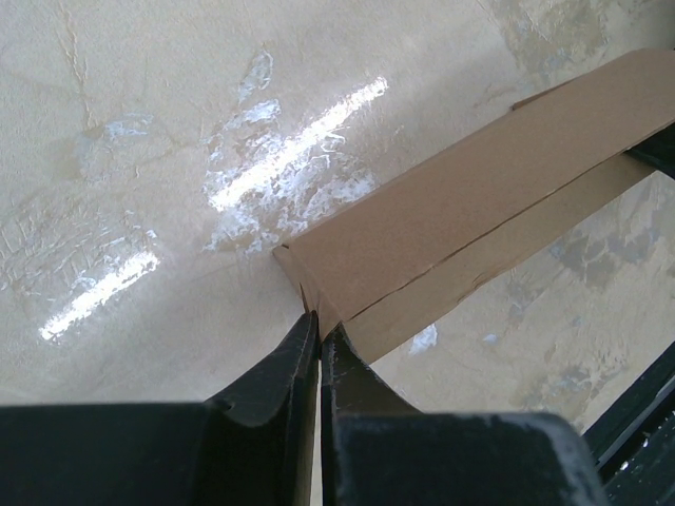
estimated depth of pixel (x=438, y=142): 0.258 m
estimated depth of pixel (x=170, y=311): 0.228 m
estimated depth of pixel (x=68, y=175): 0.213 m
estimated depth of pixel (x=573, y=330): 0.289 m
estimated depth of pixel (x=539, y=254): 0.279 m
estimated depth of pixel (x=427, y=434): 0.032 m
